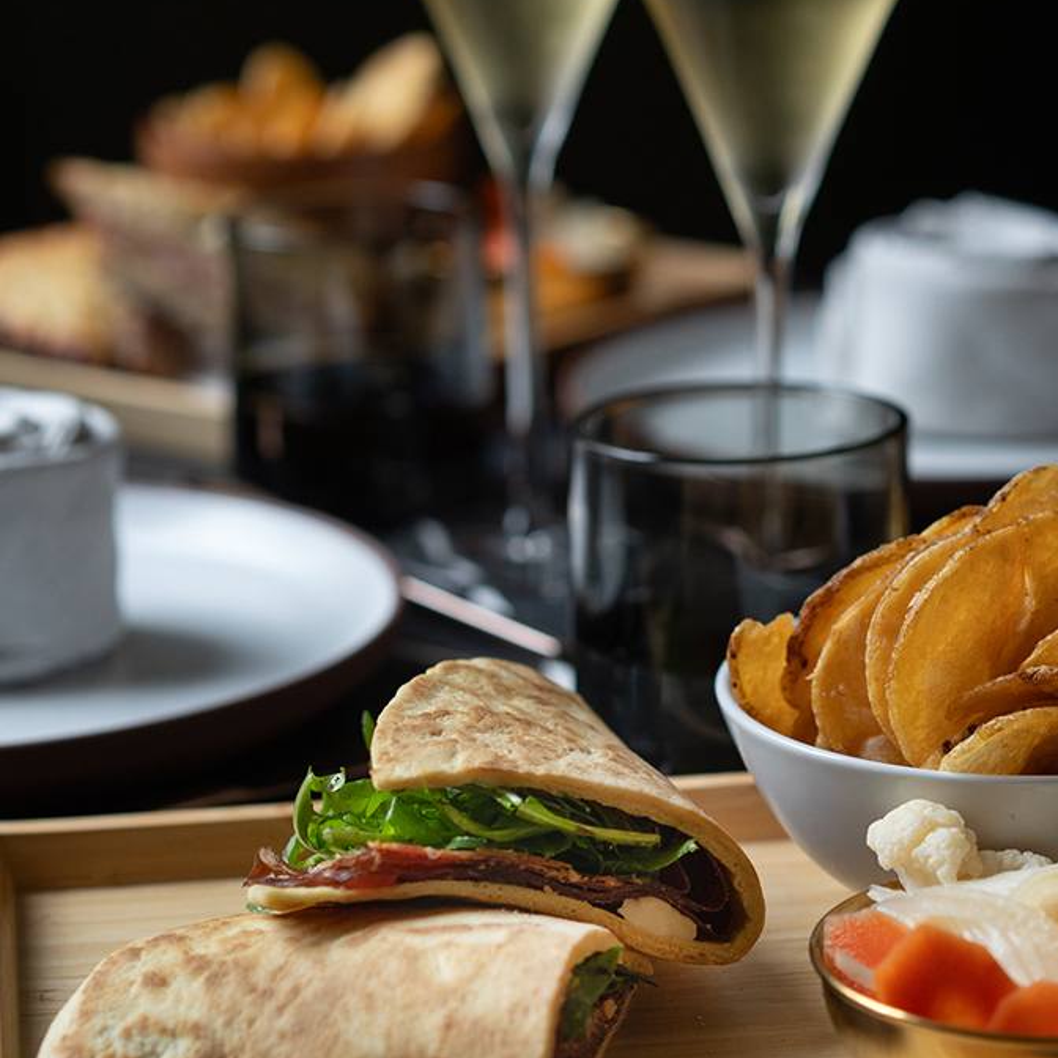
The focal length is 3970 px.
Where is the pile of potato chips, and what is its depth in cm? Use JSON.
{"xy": [1002, 647], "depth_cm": 81.4}
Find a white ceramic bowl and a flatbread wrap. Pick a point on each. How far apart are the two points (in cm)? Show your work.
White ceramic bowl: at (1008, 799), depth: about 78.3 cm
Flatbread wrap: at (353, 1017), depth: about 73.5 cm
Gap in the image plane: about 13.0 cm
Depth gap = 78.3 - 73.5 = 4.8 cm
Straight-line distance = sqrt(gap in the image plane^2 + depth gap^2) = sqrt(13.0^2 + 4.8^2) = 13.9 cm
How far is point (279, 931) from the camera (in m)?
0.769
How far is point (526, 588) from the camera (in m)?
1.093
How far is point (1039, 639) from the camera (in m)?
0.819
